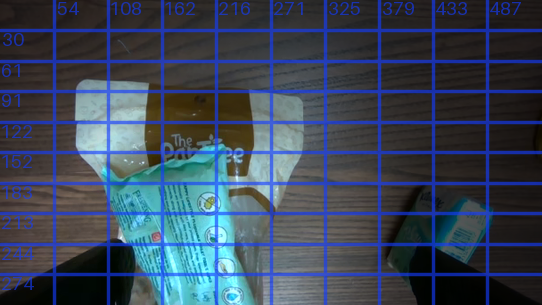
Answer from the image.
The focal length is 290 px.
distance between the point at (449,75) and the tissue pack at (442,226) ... 4.9 inches
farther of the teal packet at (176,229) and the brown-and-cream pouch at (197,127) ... The brown-and-cream pouch
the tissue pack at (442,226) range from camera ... 7.7 inches
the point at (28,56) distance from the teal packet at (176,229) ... 6.8 inches
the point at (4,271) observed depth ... 8.5 inches
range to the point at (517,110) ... 9.7 inches
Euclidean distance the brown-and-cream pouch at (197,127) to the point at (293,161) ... 3.0 inches
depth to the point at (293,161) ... 8.6 inches
